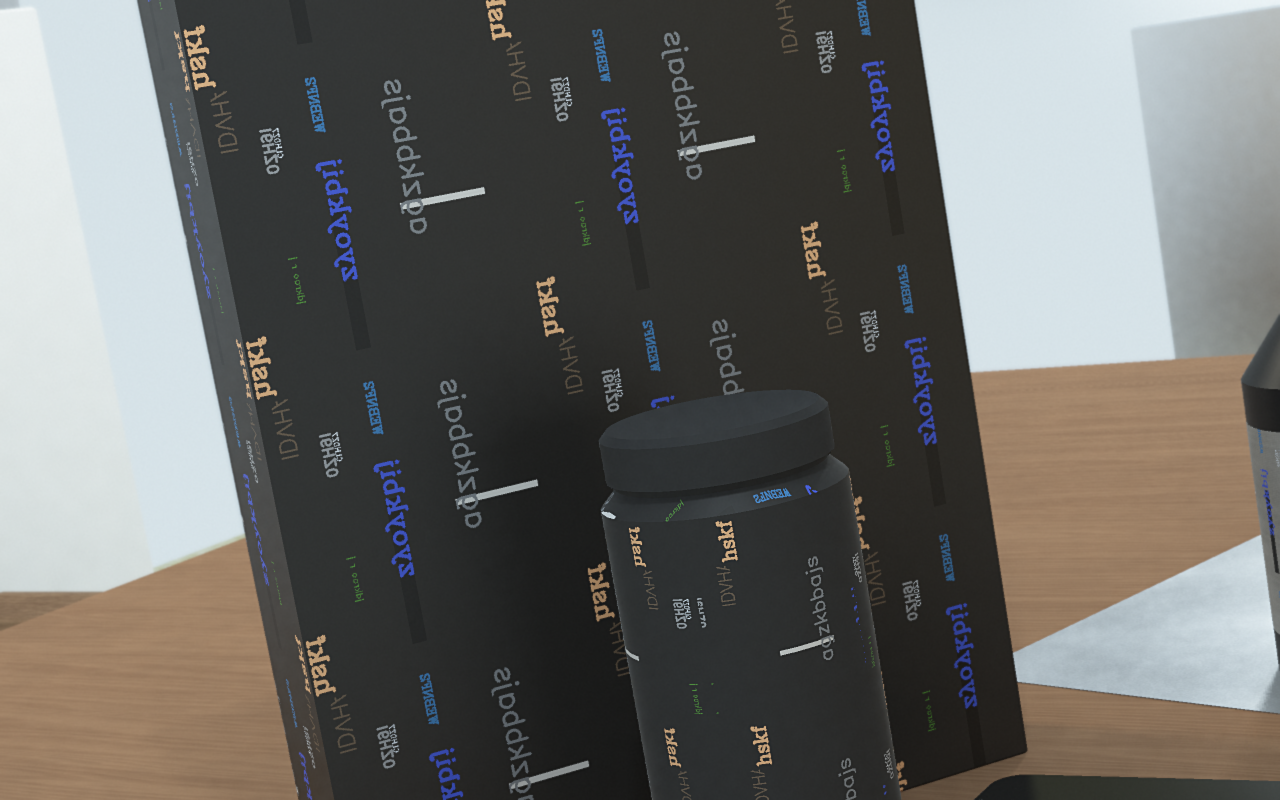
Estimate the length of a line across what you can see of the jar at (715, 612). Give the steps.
Physical size ~ 6.3 cm
Edge pixels: (622, 627), (867, 588)
Size in the image = sqrt((867 - 622)**2 + (627 - 588)**2) = 248 px
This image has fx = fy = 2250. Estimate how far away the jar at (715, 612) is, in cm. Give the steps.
Distance from the camera = focal length * physical size / size in the image = 2250 * 6.3 / 248 = 57.2 cm
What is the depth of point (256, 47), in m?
0.602
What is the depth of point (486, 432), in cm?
63.4
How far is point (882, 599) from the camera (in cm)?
68.5
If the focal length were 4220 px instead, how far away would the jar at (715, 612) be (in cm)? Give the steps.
Distance from the camera = focal length * physical size / size in the image = 4220 * 6.3 / 248 = 107.2 cm
